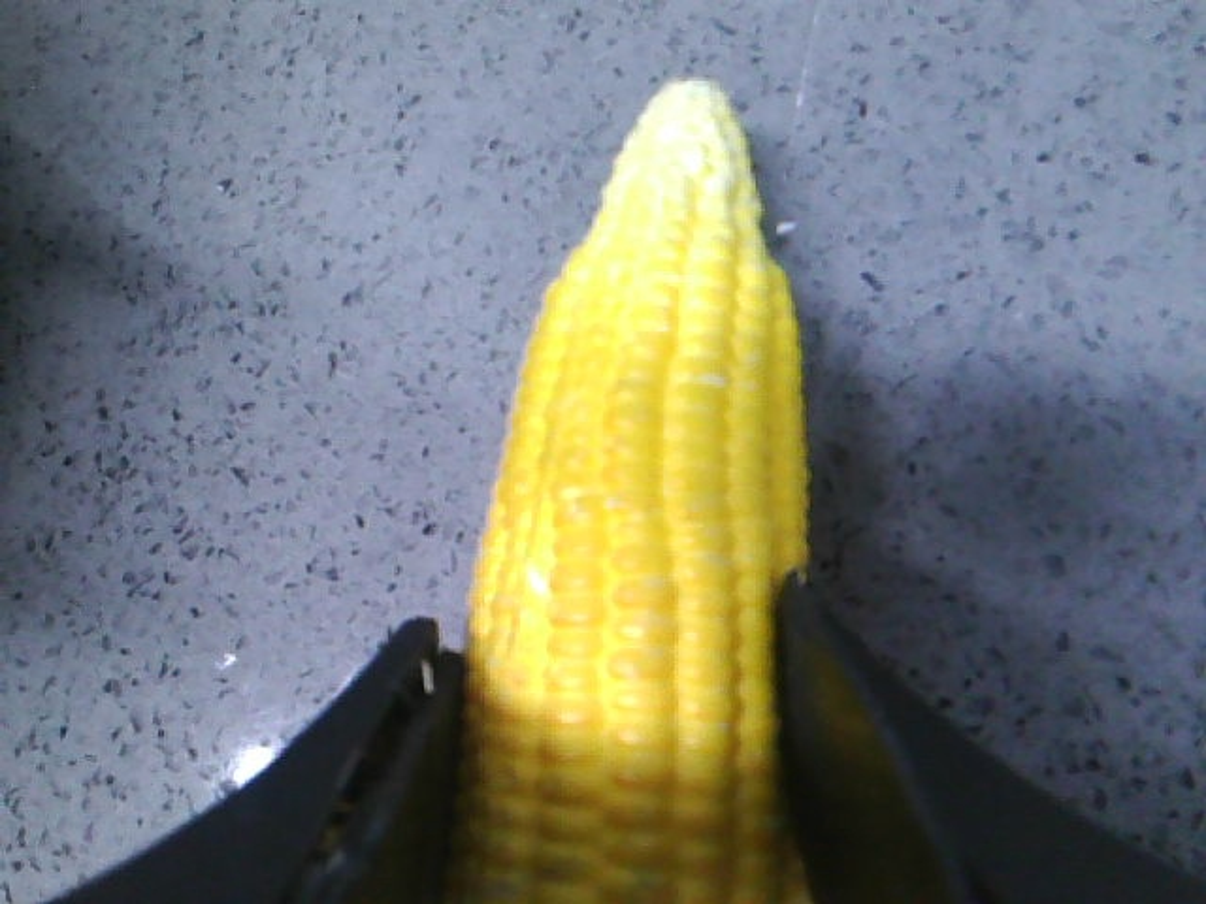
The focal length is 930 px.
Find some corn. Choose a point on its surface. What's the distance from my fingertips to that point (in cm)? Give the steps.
Where the fingertips would meet: at (621, 684), depth: about 11.7 cm
Corn: at (643, 541), depth: about 10.7 cm
Ahead = object depth - fingertip depth = 10.7 - 11.7 = -1.0 cm
Right of the fingertips: about 0.2 cm
Down from the fingertips: about -1.9 cm
Distance = sqrt(ahead^2 + right^2 + down^2) = sqrt((-1.0)^2 + 0.2^2 + (-1.9)^2) = 2.2 cm
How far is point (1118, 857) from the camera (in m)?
0.064
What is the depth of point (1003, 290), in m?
0.159
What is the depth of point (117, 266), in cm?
18.7
